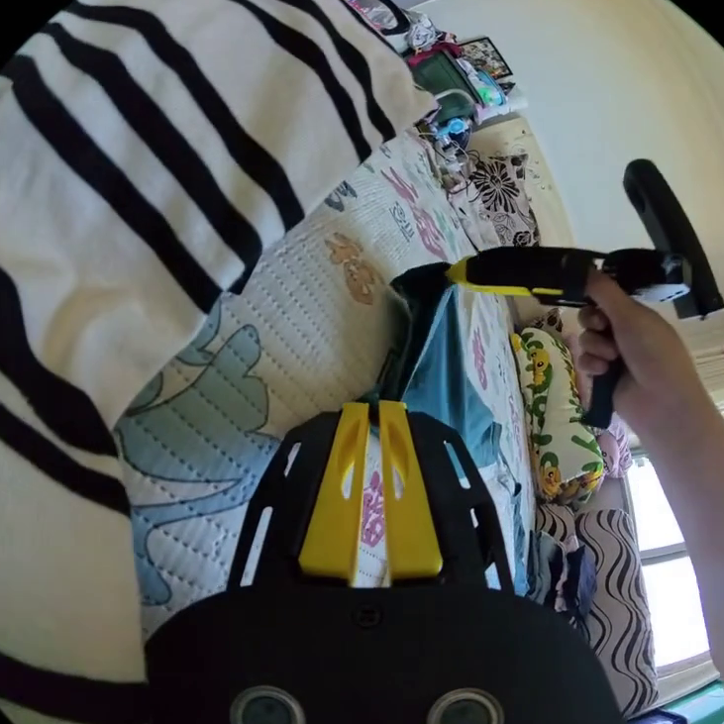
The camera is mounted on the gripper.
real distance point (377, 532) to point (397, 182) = 70 cm.
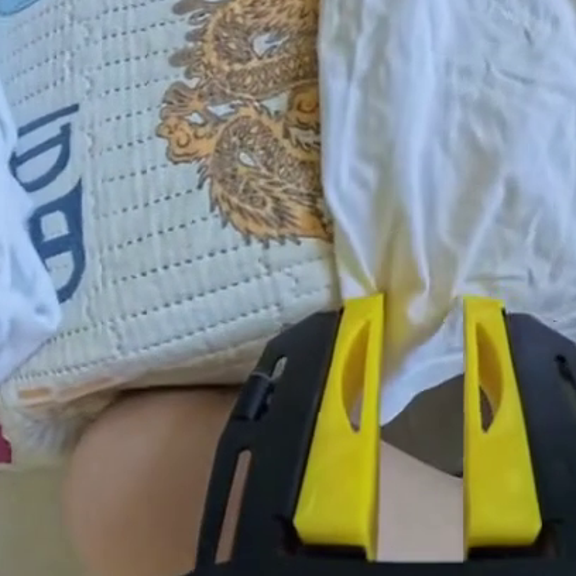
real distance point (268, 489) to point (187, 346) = 14 cm.
